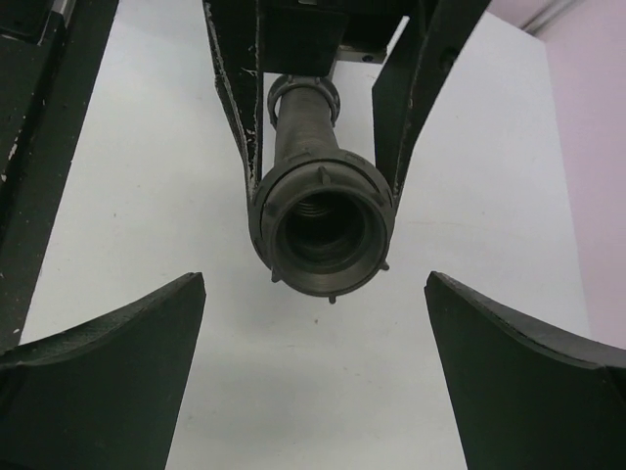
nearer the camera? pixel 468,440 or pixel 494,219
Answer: Pixel 468,440.
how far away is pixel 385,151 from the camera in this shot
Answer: 19.1 cm.
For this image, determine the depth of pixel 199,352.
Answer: 33.9 cm.
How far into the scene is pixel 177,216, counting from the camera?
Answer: 36.2 cm.
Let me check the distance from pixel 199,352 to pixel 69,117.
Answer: 24.6 cm.
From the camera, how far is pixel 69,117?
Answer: 34.8 cm.
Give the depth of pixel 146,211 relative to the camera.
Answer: 35.1 cm.
